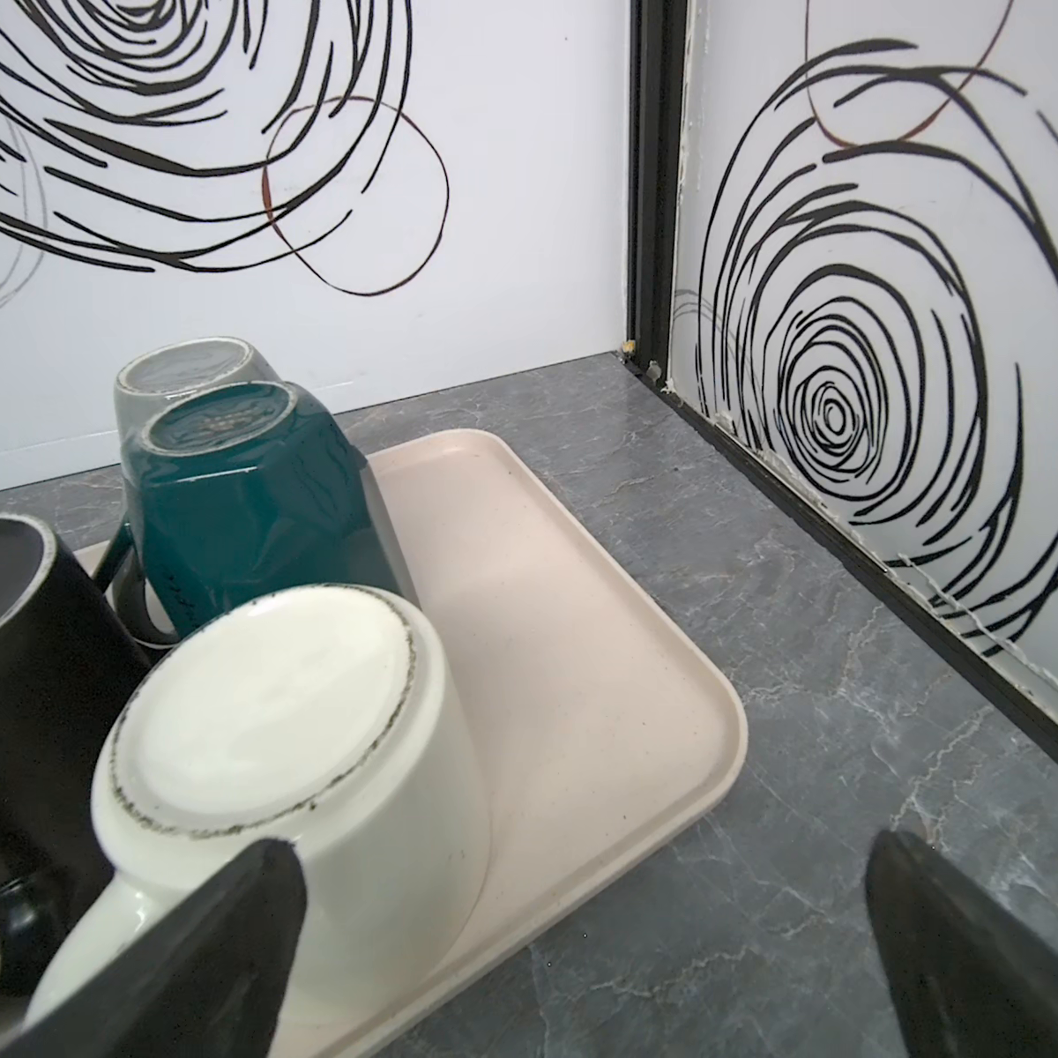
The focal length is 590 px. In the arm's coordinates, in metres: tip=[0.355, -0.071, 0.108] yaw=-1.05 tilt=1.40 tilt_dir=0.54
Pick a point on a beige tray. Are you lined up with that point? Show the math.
Beige tray: at (609, 725)
Spot straight below the gripper: below the picture
Error right in the picture ≈ 0.002 m
Error up in the picture ≈ 0.094 m
Picture right, in the arm's axes = (cos(yaw), sin(yaw)) = (cos(-1.05), sin(-1.05)) = (0.498, -0.867)
Picture up, in the arm's axes = (-sin(yaw), cos(yaw)) = (0.867, 0.498)
Move = error right × picture right + error up × picture up = 0.002 × (0.498, -0.867) + 0.094 × (0.867, 0.498) = (0.082, 0.045) m
New position = tip + move = (0.355, -0.071) + (0.082, 0.045) = (0.437, -0.026) m
Distance to move = √(0.082² + 0.045²) = 0.094 m
Lined up (within 0.02 m)? 0.094 ≥ 0.02, so no
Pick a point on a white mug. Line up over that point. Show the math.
White mug: at (292, 729)
Spot straight below the gripper: below the picture
Error right in the picture ≈ -0.069 m
Error up in the picture ≈ 0.037 m
Picture right, in the arm's axes = (cos(yaw), sin(yaw)) = (cos(-1.05), sin(-1.05)) = (0.498, -0.867)
Picture up, in the arm's axes = (-sin(yaw), cos(yaw)) = (0.867, 0.498)
Move = error right × picture right + error up × picture up = -0.069 × (0.498, -0.867) + 0.037 × (0.867, 0.498) = (-0.002, 0.078) m
New position = tip + move = (0.355, -0.071) + (-0.002, 0.078) = (0.353, 0.007) m
Distance to move = √((-0.002)² + 0.078²) = 0.078 m
Lined up to begin with (within 0.02 m)? 0.078 ≥ 0.02, so no
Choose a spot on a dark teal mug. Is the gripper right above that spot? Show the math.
Dark teal mug: at (257, 512)
Spot straight below the gripper: below the picture
Error right in the picture ≈ -0.098 m
Error up in the picture ≈ 0.096 m
Picture right, in the arm's axes = (cos(yaw), sin(yaw)) = (cos(-1.05), sin(-1.05)) = (0.498, -0.867)
Picture up, in the arm's axes = (-sin(yaw), cos(yaw)) = (0.867, 0.498)
Move = error right × picture right + error up × picture up = -0.098 × (0.498, -0.867) + 0.096 × (0.867, 0.498) = (0.034, 0.133) m
New position = tip + move = (0.355, -0.071) + (0.034, 0.133) = (0.389, 0.062) m
Distance to move = √(0.034² + 0.133²) = 0.137 m
Lined up (within 0.02 m)? 0.137 ≥ 0.02, so no
